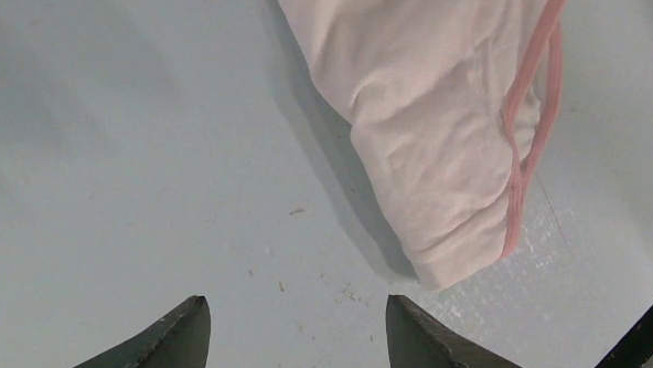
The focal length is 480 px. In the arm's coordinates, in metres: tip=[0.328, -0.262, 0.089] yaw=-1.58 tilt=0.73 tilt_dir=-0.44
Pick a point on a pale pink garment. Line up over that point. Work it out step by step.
Pale pink garment: at (423, 50)
Where the gripper would land: (238, 254)
Gap right in the image ≈ 0.085 m
Gap up in the image ≈ 0.093 m
Image right, in the arm's axes = (cos(yaw), sin(yaw)) = (cos(-1.58), sin(-1.58)) = (-0.009, -1.000)
Image up, in the arm's axes = (-sin(yaw), cos(yaw)) = (1.000, -0.009)
Move = gap right × image right + gap up × image up = 0.085 × (-0.009, -1.000) + 0.093 × (1.000, -0.009) = (0.092, -0.086) m
New position = tip + move = (0.328, -0.262) + (0.092, -0.086) = (0.420, -0.348) m
Distance to move = √(0.092² + (-0.086)²) = 0.126 m
Already lined up (within 0.02 m)? 0.126 ≥ 0.02, so no
